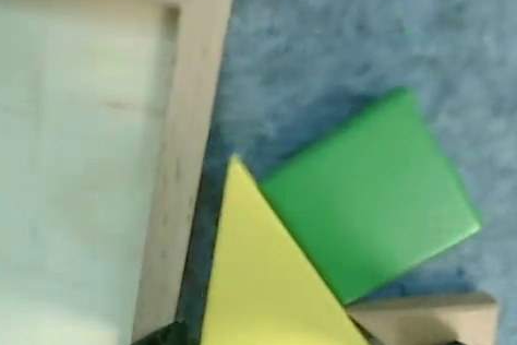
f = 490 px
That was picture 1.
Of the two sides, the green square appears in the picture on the right.
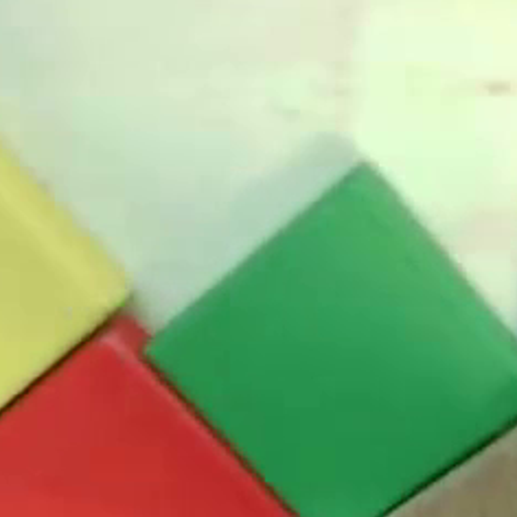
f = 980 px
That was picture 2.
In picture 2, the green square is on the right.
